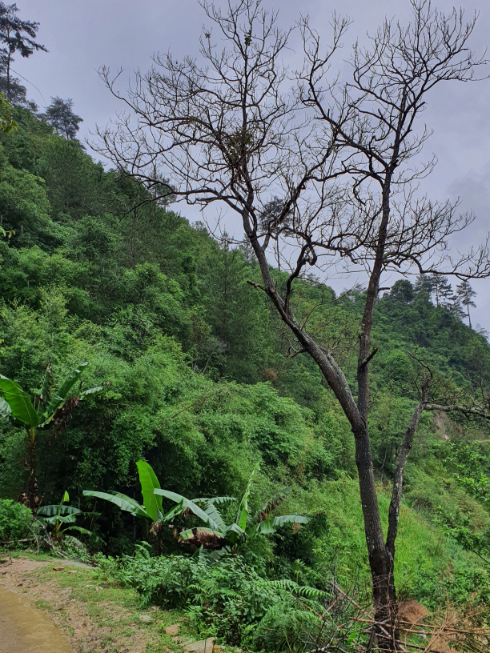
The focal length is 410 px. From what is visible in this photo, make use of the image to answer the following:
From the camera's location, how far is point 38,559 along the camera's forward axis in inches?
253

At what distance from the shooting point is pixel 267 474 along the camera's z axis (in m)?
12.7

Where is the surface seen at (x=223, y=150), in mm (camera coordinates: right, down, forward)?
(-308, -2582, 5955)

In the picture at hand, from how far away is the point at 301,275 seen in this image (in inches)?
240

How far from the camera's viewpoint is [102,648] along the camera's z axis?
143 inches

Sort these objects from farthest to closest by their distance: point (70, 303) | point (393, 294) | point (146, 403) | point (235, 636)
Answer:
point (70, 303) → point (146, 403) → point (393, 294) → point (235, 636)

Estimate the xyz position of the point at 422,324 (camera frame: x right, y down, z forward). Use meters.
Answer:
(20.43, -0.22, 46.77)

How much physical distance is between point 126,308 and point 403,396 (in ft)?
76.6

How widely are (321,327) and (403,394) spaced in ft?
91.8

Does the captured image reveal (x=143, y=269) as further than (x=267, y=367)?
No

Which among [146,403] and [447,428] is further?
[447,428]

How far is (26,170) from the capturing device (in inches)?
863

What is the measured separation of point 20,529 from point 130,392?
10.6 ft

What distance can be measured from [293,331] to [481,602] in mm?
4884

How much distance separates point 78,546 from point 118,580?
2.46 meters

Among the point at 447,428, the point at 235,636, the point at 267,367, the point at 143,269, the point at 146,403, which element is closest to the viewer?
the point at 235,636

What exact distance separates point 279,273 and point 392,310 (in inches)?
1684

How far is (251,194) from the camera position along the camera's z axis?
19.6 ft

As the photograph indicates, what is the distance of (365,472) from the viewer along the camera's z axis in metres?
5.59

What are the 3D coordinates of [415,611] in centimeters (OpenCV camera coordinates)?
(305, 511, 727)

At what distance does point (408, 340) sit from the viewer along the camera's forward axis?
4021 centimetres

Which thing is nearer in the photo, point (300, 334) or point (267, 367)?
point (300, 334)

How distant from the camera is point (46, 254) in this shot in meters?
16.1
